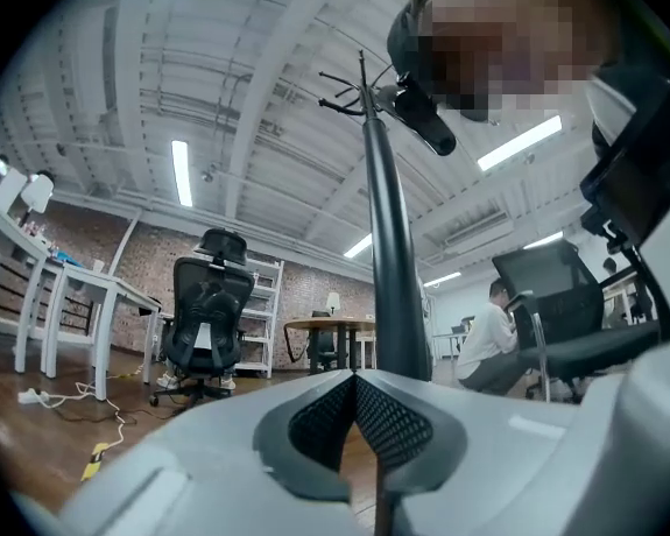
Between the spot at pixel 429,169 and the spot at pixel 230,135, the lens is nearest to the spot at pixel 230,135.
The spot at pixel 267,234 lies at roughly 3.52m from the camera.
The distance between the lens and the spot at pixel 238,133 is 1.67m.
